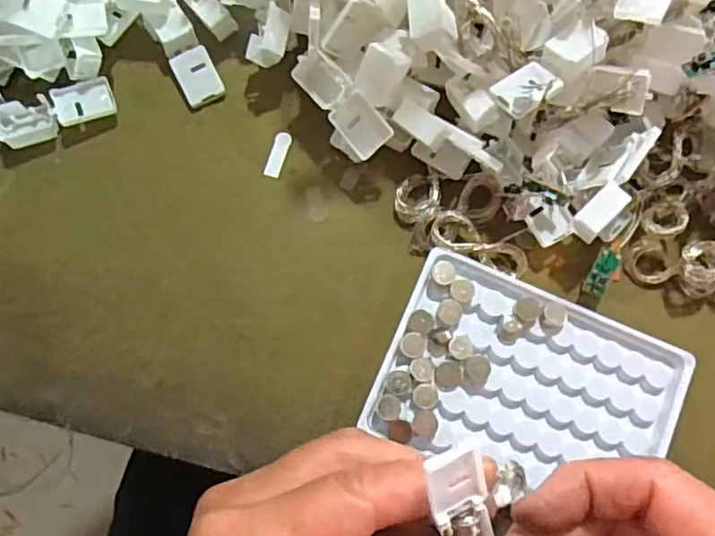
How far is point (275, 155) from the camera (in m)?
0.301
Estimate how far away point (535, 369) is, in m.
0.275
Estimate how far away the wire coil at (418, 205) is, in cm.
29.6
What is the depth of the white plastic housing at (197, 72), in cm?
30.8
